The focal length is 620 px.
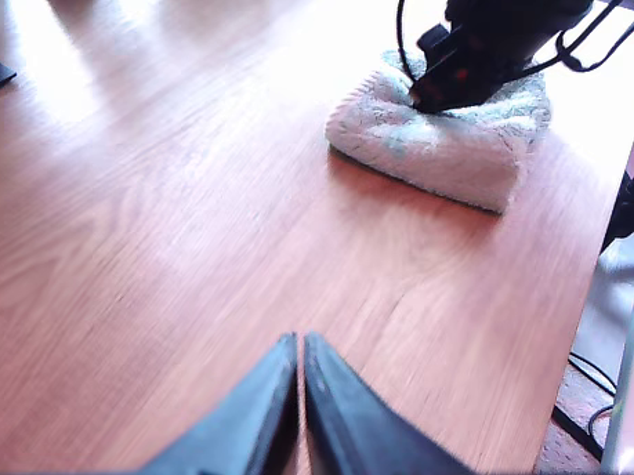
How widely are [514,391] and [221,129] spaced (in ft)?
0.881

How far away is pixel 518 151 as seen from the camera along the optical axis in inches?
16.26

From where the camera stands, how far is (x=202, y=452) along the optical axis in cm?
8.5

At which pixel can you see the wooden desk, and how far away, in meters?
(147, 225), 0.386 meters

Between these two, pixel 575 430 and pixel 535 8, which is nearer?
pixel 535 8

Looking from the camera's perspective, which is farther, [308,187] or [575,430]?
[575,430]

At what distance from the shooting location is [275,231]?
0.395m

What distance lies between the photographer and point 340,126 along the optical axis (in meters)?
0.437

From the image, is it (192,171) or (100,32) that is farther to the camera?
(100,32)

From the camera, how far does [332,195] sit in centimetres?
42.4

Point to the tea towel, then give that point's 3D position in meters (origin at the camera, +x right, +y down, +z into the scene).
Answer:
(445, 133), at (0.086, -0.070, 0.422)

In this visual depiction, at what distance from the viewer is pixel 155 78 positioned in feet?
1.636

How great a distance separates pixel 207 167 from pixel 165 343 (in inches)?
5.73

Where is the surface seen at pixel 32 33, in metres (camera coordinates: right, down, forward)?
(-0.247, -0.177, 0.527)

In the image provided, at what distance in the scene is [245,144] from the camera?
452 mm

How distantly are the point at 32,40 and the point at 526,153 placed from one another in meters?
0.410

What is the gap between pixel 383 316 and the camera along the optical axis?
35.8 centimetres

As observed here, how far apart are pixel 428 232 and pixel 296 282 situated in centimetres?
9.8

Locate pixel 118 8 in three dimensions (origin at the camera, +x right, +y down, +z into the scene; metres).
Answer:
(-0.186, -0.214, 0.572)
